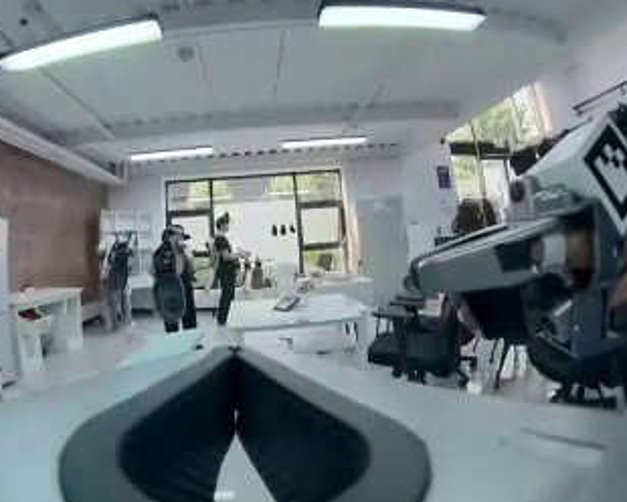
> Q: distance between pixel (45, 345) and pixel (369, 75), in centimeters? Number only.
501.7
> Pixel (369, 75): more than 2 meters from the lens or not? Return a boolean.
True
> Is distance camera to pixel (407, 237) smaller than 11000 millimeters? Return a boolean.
True
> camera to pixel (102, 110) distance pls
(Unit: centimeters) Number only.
282.2
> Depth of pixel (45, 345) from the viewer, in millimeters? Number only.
2840
